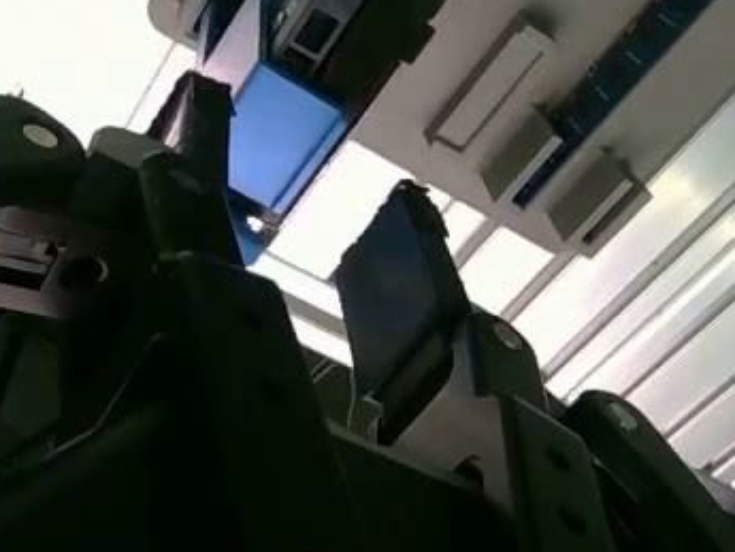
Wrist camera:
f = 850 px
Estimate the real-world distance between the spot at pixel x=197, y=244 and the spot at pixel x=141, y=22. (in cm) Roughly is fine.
Straight line: 24 centimetres.

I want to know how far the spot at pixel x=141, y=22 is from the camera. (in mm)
309 millimetres or so.

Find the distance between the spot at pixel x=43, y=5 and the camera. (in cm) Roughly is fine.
Around 30 centimetres.

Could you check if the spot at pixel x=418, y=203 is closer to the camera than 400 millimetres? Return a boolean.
true

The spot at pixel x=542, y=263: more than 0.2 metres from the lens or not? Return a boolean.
true

